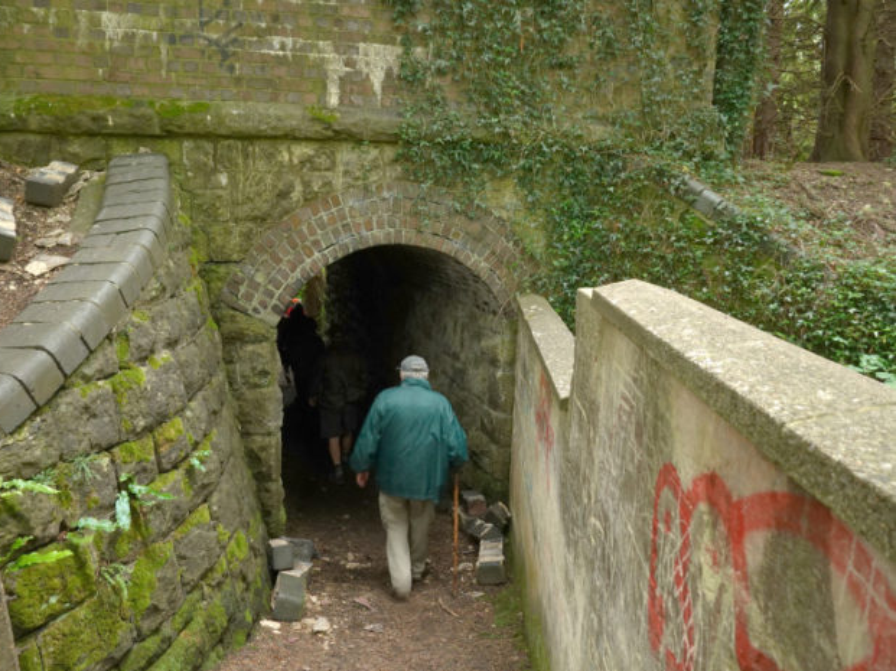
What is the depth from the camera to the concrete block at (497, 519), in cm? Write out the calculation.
Opposite edges: (503, 502), (503, 533)
Actual size parallel to the image plane ≈ 29.0 cm
Apparent size = 533 - 502 = 31 px
Focal length ≈ 680 px
Distance from the camera = focal length * actual size / apparent size = 680 * 29.0 / 31 = 636.1 cm
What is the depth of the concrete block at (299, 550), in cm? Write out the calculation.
Opposite edges: (285, 537), (316, 558)
Actual size parallel to the image plane ≈ 31.3 cm
Apparent size = sqrt((316 - 285)^2 + (558 - 537)^2) = 37 px
Distance from the camera = focal length * actual size / apparent size = 680 * 31.3 / 37 = 575.2 cm
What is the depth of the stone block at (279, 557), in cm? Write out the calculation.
Opposite edges: (281, 537), (281, 571)
Actual size parallel to the image plane ≈ 26.6 cm
Apparent size = 571 - 537 = 34 px
Distance from the camera = focal length * actual size / apparent size = 680 * 26.6 / 34 = 532.0 cm
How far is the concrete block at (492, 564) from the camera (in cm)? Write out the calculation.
Opposite edges: (490, 539), (490, 585)
Actual size parallel to the image plane ≈ 39.1 cm
Apparent size = 585 - 539 = 46 px
Distance from the camera = focal length * actual size / apparent size = 680 * 39.1 / 46 = 578.0 cm
